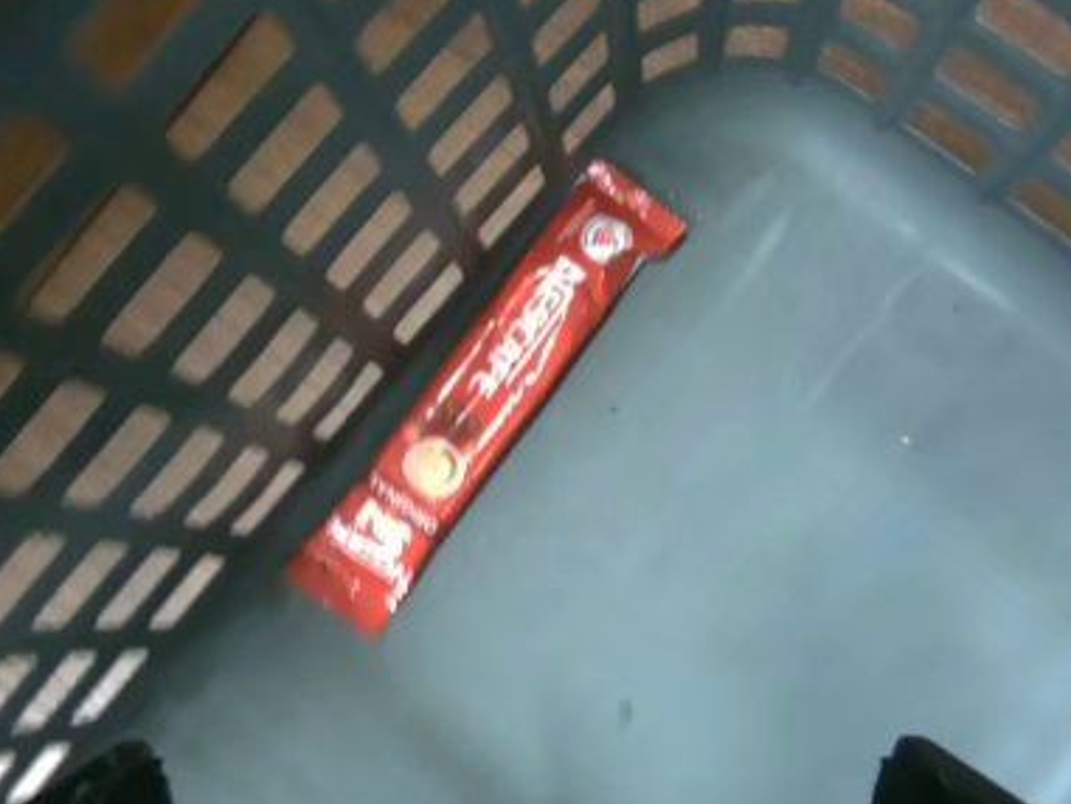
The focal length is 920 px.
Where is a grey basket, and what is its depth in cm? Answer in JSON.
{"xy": [71, 212], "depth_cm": 14.1}
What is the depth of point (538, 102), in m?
0.23
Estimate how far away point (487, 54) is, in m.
0.20
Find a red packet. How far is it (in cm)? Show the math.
Position in the image: (361, 563)
Opposite edges: (332, 605), (642, 192)
Span in the image = √((642 - 332)² + (605 - 192)²) = 516 px
True span ≈ 15.6 cm
Distance from the camera = focal length × true span / span in the image = 920 × 15.6 / 516 = 27.8 cm
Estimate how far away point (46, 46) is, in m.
0.12
